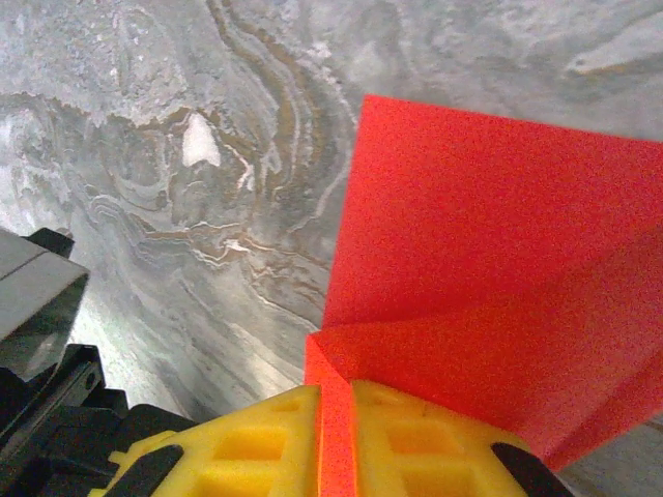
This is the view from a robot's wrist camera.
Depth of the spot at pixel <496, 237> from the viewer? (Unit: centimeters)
6.6 centimeters
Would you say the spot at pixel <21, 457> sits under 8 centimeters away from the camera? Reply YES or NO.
NO
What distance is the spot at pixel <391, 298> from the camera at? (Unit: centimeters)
8.1 centimeters
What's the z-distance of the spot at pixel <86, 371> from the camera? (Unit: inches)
5.7 inches
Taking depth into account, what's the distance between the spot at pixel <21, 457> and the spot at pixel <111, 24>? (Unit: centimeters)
15.6 centimeters
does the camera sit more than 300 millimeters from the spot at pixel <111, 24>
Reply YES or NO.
NO
